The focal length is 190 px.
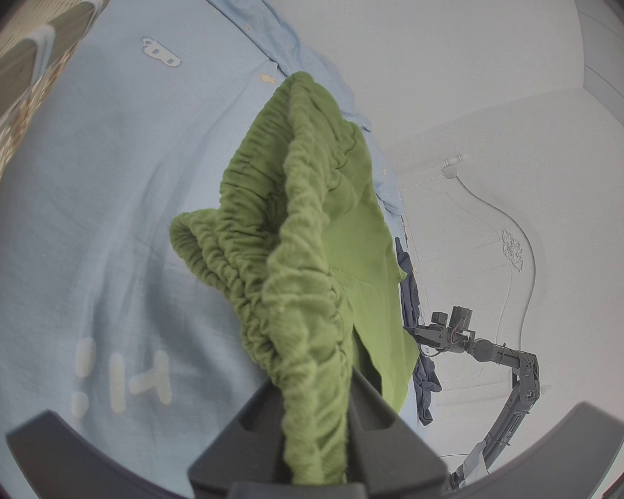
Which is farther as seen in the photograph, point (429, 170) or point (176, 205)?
point (429, 170)

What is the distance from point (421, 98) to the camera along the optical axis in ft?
3.767

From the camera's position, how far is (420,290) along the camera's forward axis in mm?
934

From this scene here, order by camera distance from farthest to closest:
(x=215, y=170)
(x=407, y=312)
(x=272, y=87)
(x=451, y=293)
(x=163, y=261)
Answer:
1. (x=451, y=293)
2. (x=407, y=312)
3. (x=272, y=87)
4. (x=215, y=170)
5. (x=163, y=261)

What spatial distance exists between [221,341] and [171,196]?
0.093 m

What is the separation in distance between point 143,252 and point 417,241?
47.12 inches

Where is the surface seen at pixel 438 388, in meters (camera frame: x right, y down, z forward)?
(0.467, 0.508, 0.524)

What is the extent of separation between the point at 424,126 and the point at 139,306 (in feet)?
6.551

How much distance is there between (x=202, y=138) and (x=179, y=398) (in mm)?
176

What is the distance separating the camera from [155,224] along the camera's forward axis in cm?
8.9

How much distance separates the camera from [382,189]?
2.242ft

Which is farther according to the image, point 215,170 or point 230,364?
point 215,170

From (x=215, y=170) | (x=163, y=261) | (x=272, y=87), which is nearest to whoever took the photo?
(x=163, y=261)

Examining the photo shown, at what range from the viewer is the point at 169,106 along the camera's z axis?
108mm

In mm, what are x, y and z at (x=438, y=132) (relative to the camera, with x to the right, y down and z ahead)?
(1043, -983, 1285)

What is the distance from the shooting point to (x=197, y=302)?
0.098 m

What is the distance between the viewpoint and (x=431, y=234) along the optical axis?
3.297 feet

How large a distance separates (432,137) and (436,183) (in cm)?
57.4

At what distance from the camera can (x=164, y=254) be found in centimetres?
9.0

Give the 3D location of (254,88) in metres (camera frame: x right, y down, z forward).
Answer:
(-0.080, -0.223, 0.217)

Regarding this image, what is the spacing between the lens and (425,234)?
3.371 feet

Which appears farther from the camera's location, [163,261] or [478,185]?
[478,185]

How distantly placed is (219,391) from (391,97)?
1.778 m
